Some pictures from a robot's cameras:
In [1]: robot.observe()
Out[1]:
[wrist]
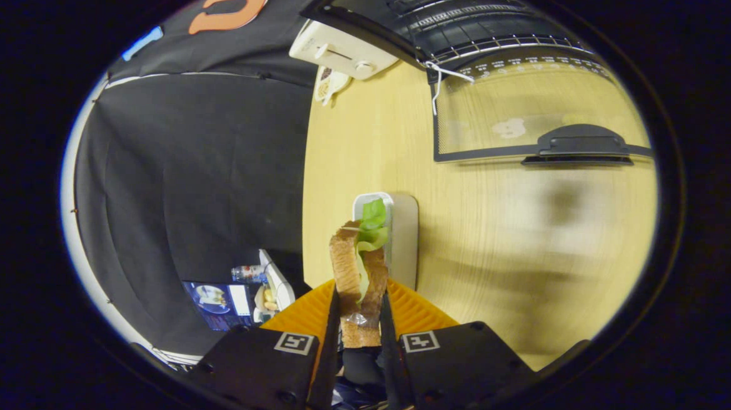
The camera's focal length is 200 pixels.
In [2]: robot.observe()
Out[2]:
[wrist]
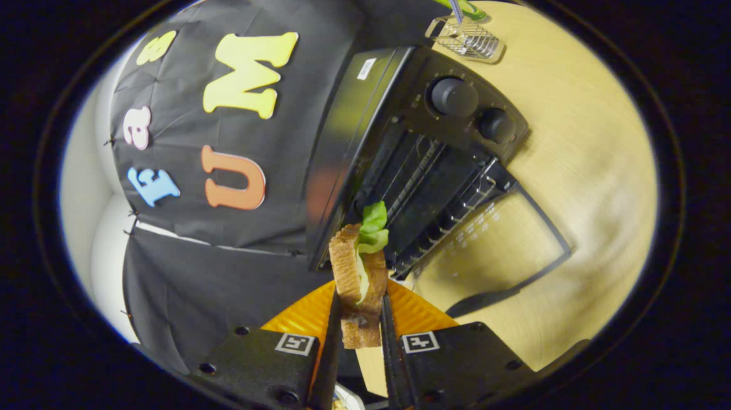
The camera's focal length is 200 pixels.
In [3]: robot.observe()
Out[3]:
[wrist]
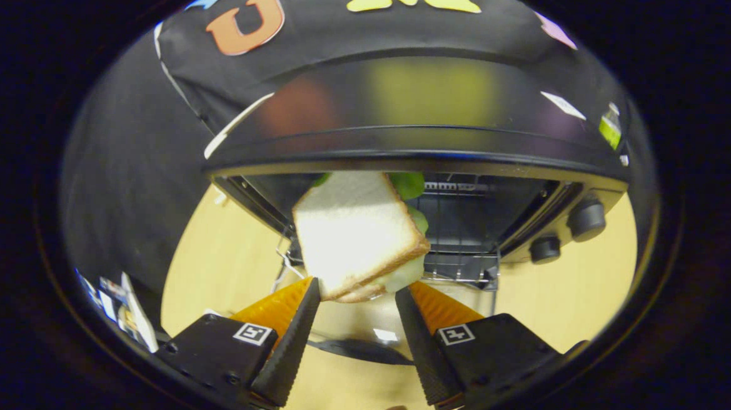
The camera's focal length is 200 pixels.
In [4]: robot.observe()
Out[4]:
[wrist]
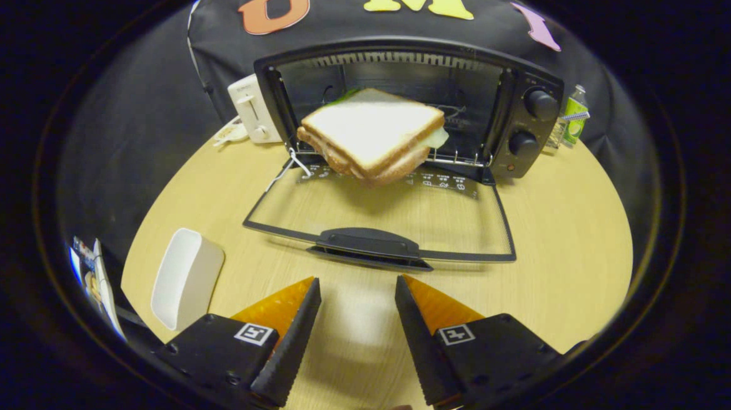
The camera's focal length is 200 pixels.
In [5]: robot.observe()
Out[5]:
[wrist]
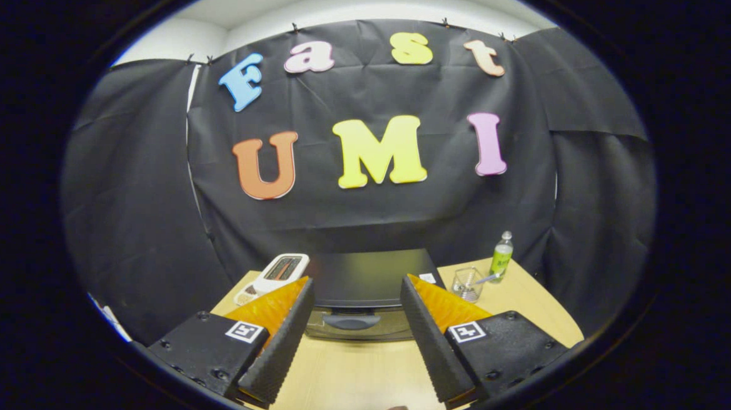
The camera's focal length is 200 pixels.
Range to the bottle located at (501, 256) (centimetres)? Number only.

49.8

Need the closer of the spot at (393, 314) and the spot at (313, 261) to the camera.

spot at (393, 314)

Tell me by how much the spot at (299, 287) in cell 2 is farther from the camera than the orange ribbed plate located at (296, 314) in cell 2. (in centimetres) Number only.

83.1

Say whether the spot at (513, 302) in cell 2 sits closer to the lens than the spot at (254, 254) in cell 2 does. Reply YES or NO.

YES.

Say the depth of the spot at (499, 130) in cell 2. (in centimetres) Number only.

15.7

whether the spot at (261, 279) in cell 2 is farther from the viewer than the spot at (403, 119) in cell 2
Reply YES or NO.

YES.

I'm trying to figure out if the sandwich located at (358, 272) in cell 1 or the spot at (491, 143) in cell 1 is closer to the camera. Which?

sandwich located at (358, 272) in cell 1

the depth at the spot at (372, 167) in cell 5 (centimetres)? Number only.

76.4

